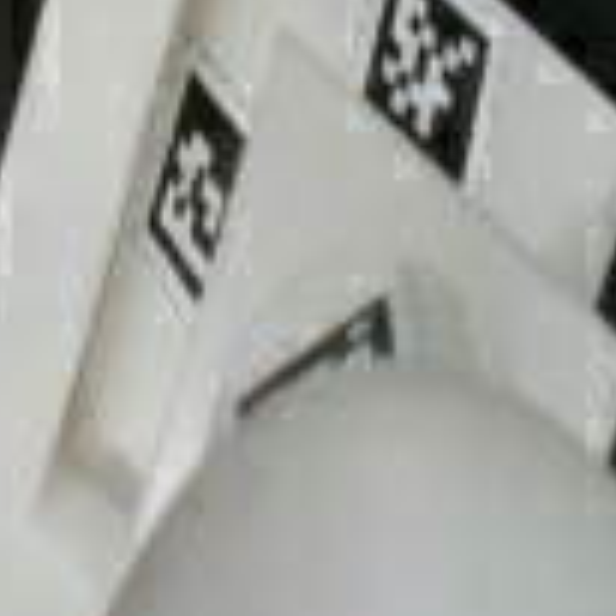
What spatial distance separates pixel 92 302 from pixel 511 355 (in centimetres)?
7.4

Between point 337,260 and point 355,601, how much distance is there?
64 millimetres

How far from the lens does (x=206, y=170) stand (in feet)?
0.588

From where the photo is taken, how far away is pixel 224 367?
13.1cm

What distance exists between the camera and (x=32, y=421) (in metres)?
0.169

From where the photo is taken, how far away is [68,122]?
0.158 meters

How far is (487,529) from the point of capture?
0.226ft

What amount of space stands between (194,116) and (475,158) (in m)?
0.053

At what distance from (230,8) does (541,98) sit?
0.192 feet

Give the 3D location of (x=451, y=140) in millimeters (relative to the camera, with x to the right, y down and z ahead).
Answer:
(26, -17, 170)

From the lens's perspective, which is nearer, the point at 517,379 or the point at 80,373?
the point at 517,379

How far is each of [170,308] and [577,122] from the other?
0.080 meters

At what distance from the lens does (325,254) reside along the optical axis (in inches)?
5.06

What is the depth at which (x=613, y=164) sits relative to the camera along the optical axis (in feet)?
0.590

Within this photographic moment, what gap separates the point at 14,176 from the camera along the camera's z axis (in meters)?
0.160

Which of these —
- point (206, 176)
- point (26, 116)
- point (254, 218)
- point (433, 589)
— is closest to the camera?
point (433, 589)

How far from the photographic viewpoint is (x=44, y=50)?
0.511ft

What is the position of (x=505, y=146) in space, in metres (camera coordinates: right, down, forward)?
(0.036, -0.017, 0.175)

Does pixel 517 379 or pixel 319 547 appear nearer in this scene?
pixel 319 547

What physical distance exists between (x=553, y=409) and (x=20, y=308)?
0.296 feet

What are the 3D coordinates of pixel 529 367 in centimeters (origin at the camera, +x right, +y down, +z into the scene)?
(3.0, 0.4, 13.1)

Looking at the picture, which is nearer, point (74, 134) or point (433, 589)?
point (433, 589)

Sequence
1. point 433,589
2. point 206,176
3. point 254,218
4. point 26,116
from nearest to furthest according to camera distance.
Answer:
point 433,589, point 254,218, point 26,116, point 206,176
